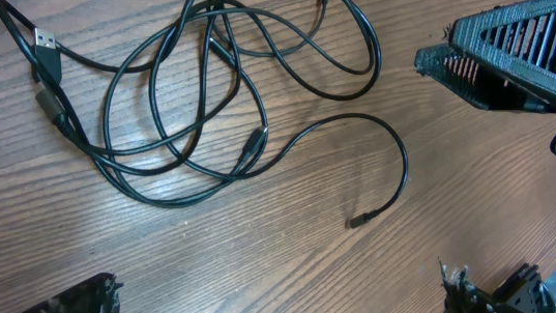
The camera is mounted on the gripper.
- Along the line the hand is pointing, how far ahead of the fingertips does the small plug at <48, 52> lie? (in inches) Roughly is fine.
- 7 in
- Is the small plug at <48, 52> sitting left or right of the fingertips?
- Left
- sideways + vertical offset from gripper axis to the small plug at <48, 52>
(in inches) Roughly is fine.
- 6 in left, 2 in up
